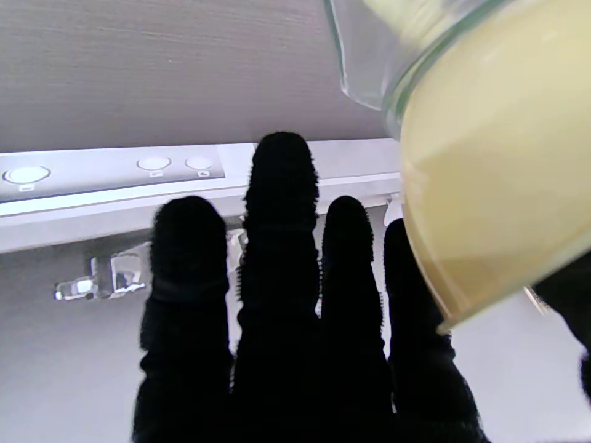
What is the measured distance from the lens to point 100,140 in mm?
333

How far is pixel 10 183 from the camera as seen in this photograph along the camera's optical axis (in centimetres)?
31.1

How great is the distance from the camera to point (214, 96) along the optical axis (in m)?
0.304

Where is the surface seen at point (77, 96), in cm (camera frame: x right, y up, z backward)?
(-16.4, 9.5, -26.8)

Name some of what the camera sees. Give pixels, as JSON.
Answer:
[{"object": "funnel wall", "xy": [542, 173]}]

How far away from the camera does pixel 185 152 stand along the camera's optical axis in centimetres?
37.2

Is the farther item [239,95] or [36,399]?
[239,95]

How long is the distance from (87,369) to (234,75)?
0.824 ft

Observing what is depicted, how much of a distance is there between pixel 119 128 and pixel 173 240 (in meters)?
0.276

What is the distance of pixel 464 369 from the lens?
0.346 m

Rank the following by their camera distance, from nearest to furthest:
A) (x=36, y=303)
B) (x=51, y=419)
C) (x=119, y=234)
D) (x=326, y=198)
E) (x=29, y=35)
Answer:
(x=29, y=35)
(x=51, y=419)
(x=36, y=303)
(x=119, y=234)
(x=326, y=198)

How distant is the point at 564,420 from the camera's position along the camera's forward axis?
0.369 m

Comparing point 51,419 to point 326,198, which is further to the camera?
point 326,198

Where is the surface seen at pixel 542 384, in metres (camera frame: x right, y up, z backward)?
(0.299, -0.198, -0.379)

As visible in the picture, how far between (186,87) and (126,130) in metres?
0.082

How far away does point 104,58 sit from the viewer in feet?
0.784

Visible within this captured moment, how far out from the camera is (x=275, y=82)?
0.300 m
